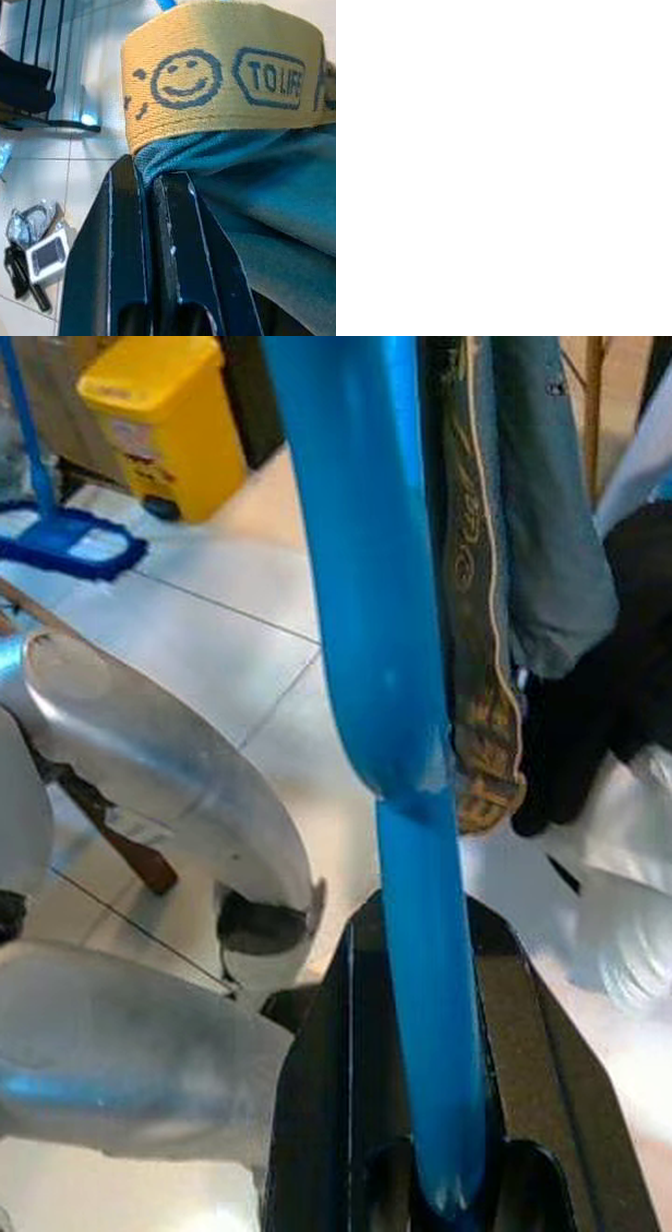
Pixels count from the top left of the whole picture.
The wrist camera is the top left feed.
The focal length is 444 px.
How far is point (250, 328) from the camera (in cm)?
6.5
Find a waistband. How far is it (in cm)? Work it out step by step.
Position in the image: (228, 79)
Edges: (238, 2), (252, 129)
Apparent size = √((252 - 238)² + (129 - 2)²) = 128 px
Real size ≈ 3.1 cm
Depth = focal length · real size / apparent size = 444 · 3.1 / 128 = 10.8 cm
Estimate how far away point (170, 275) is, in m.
0.071
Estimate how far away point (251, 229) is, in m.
0.114
